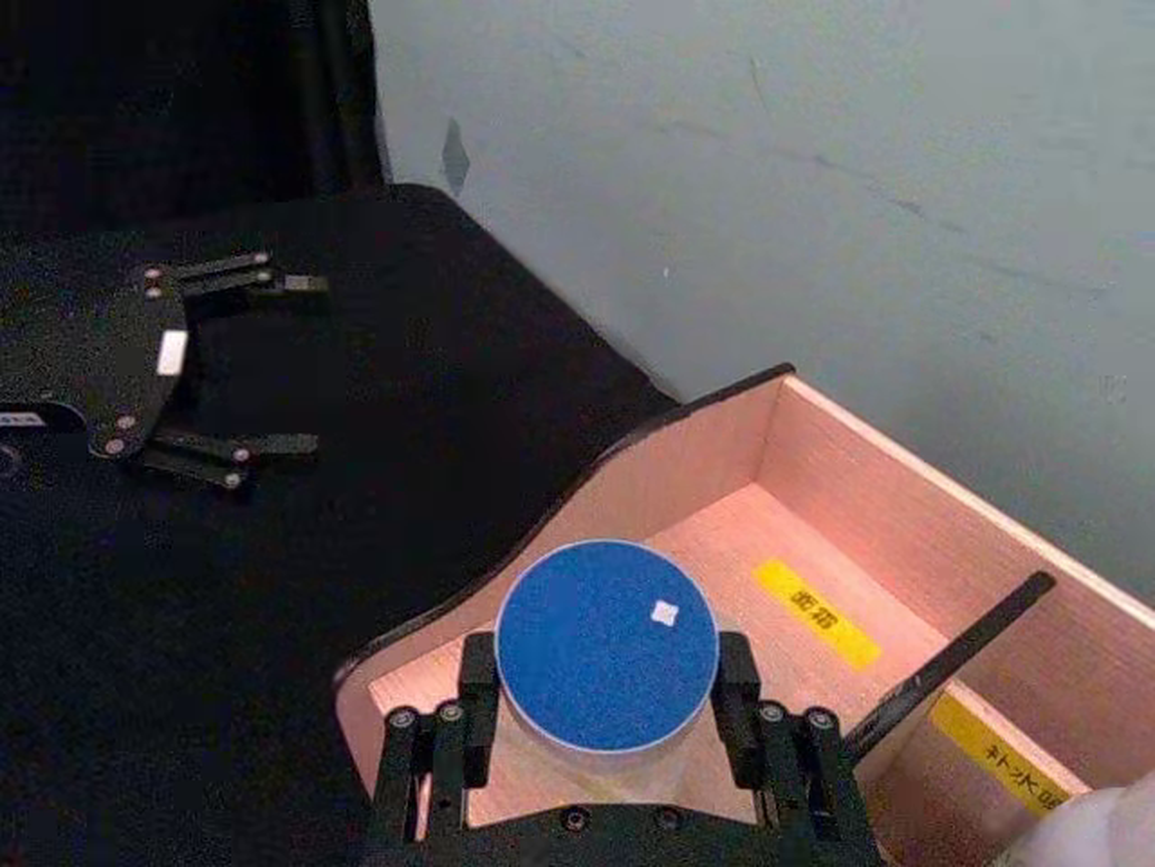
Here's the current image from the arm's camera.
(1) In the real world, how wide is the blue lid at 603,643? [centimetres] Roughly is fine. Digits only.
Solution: 5
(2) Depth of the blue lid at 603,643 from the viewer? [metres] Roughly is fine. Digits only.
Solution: 0.15
